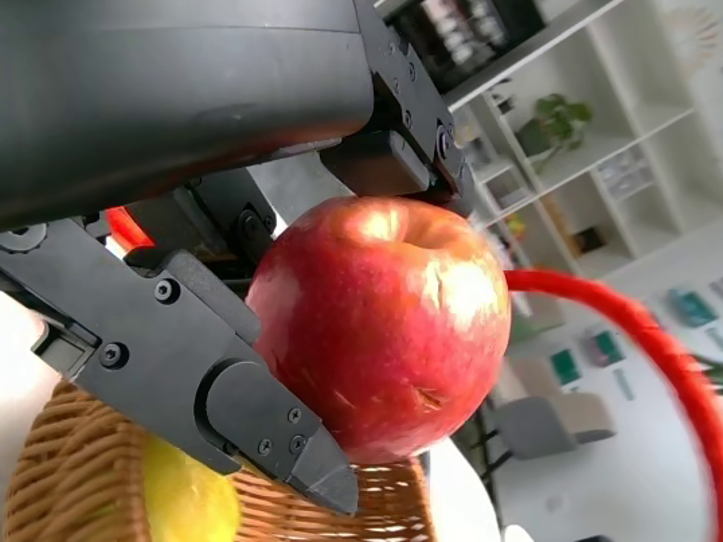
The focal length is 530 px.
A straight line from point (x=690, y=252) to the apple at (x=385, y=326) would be 3736 millimeters long.
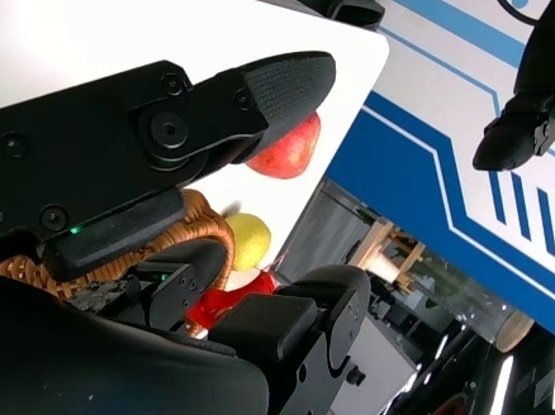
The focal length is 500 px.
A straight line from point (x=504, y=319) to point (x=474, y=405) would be 3886 millimeters long.
